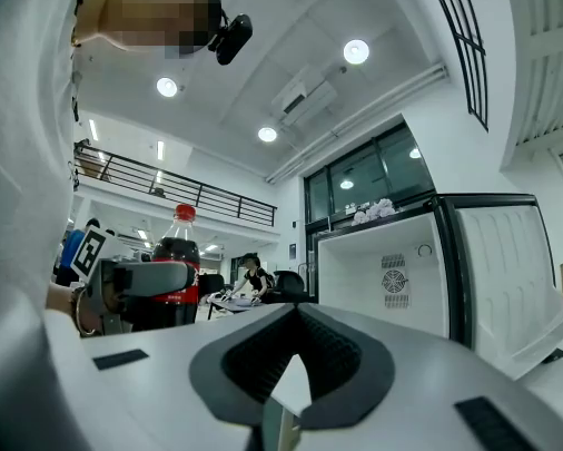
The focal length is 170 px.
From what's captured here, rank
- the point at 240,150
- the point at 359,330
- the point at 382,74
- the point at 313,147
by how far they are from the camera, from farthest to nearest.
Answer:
1. the point at 240,150
2. the point at 313,147
3. the point at 382,74
4. the point at 359,330

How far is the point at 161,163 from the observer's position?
4024 mm

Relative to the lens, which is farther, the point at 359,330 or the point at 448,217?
the point at 448,217

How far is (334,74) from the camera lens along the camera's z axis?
2.734m

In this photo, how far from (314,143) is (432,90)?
3128 mm

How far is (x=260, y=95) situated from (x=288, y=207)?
323.4 centimetres

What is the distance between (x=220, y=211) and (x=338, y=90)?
432.9 centimetres

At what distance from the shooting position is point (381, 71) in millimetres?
2416

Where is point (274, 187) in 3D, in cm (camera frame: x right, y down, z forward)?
(-26.9, -135.5, 593.5)

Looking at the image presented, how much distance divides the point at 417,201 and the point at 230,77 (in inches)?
185.51

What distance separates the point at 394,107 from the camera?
280.0 centimetres

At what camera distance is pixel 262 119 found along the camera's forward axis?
398.9cm

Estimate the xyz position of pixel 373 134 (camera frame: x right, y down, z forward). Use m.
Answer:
(2.201, -2.239, 3.409)

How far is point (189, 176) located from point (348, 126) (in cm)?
437.1

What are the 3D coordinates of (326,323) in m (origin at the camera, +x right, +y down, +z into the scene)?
(0.022, 0.051, 0.078)

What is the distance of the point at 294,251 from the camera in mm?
4717

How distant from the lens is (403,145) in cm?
292.5

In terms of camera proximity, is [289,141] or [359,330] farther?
[289,141]

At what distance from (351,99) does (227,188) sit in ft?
13.453

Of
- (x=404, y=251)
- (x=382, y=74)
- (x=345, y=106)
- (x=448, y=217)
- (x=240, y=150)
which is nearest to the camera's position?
(x=448, y=217)

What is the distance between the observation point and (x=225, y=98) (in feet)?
11.117

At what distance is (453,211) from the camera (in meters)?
0.241

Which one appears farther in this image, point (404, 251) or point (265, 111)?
point (265, 111)
